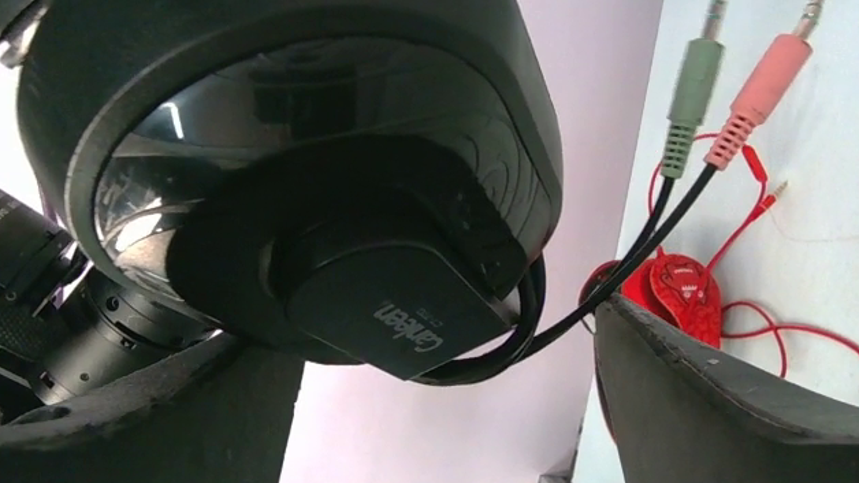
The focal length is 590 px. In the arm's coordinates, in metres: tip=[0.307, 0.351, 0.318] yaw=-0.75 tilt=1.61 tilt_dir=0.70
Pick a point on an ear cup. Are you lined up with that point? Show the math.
Ear cup: at (279, 115)
Spot straight below the gripper: right of the picture
Error right in the picture ≈ 0.073 m, after correcting for the viewing angle (in raw pixels, the point is left of the landing spot)
Error up in the picture ≈ -0.040 m
Picture right, in the arm's axes = (cos(yaw), sin(yaw)) = (cos(-0.75), sin(-0.75)) = (0.732, -0.682)
Picture up, in the arm's axes = (-sin(yaw), cos(yaw)) = (0.682, 0.732)
Move = error right · picture right + error up · picture up = 0.073 · (0.732, -0.682) + (-0.040) · (0.682, 0.732) = (0.026, -0.079) m
Goal = tip + move = (0.307, 0.351) + (0.026, -0.079) = (0.333, 0.272) m
Distance to move = √(0.026² + (-0.079)²) = 0.083 m
Lined up (within 0.02 m)? 0.083 ≥ 0.02, so no
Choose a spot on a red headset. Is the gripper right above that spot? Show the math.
Red headset: at (681, 293)
Spot straight below the gripper: right of the picture
Error right in the picture ≈ -0.174 m
Error up in the picture ≈ 0.210 m
Picture right, in the arm's axes = (cos(yaw), sin(yaw)) = (cos(-0.75), sin(-0.75)) = (0.732, -0.682)
Picture up, in the arm's axes = (-sin(yaw), cos(yaw)) = (0.682, 0.732)
Move = error right · picture right + error up · picture up = -0.174 · (0.732, -0.682) + 0.210 · (0.682, 0.732) = (0.016, 0.272) m
Goal = tip + move = (0.307, 0.351) + (0.016, 0.272) = (0.323, 0.623) m
Distance to move = √(0.016² + 0.272²) = 0.272 m
Lined up (within 0.02 m)? 0.272 ≥ 0.02, so no
